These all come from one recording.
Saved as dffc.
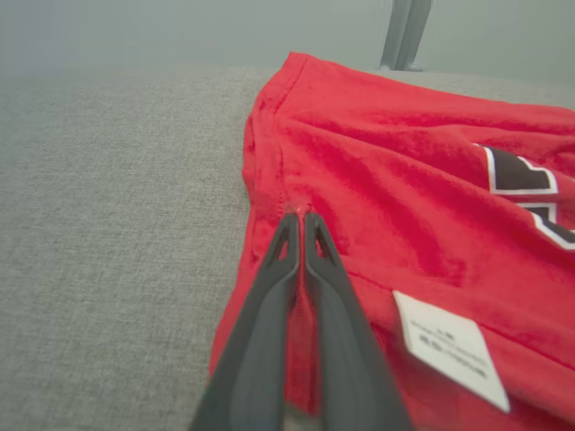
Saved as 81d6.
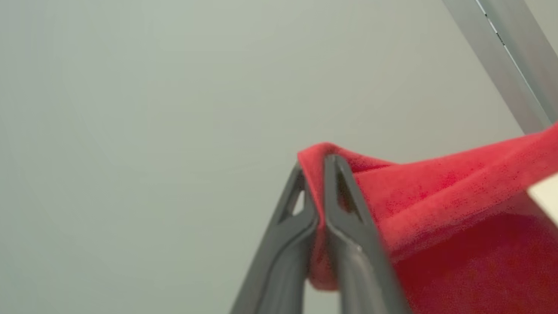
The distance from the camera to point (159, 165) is 49 centimetres.
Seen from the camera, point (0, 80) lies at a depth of 52 centimetres.
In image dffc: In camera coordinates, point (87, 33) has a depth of 52 centimetres.
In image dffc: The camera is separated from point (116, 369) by 11 centimetres.
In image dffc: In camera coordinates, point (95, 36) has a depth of 53 centimetres.
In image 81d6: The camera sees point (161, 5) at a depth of 47 centimetres.
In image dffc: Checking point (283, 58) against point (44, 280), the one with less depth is point (44, 280).
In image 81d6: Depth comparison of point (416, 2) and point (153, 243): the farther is point (153, 243).
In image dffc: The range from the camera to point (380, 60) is 56 centimetres.
